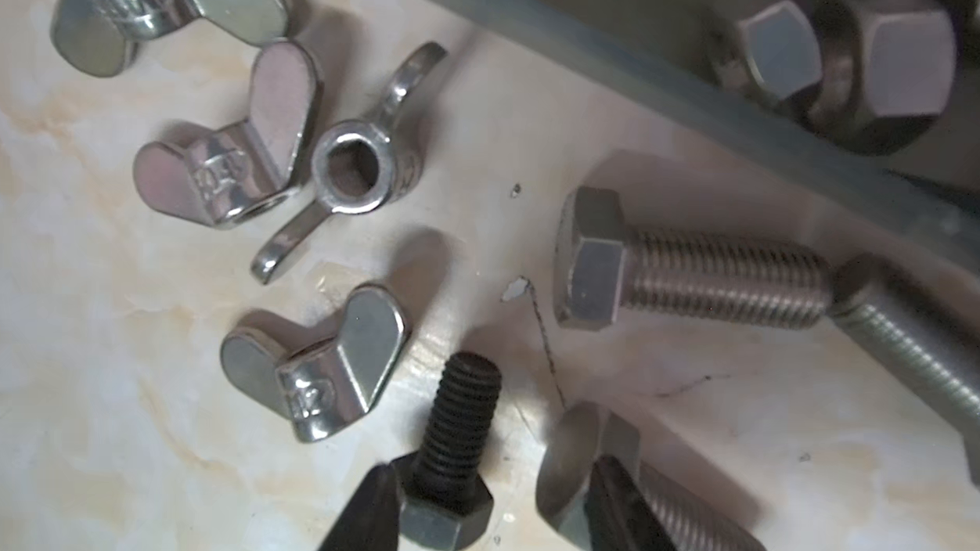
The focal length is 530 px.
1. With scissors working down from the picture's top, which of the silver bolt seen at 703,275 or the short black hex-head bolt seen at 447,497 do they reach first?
The silver bolt.
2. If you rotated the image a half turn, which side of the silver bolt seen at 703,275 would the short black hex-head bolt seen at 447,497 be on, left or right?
Right.
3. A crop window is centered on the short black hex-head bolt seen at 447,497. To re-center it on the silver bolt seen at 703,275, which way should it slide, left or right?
Right.
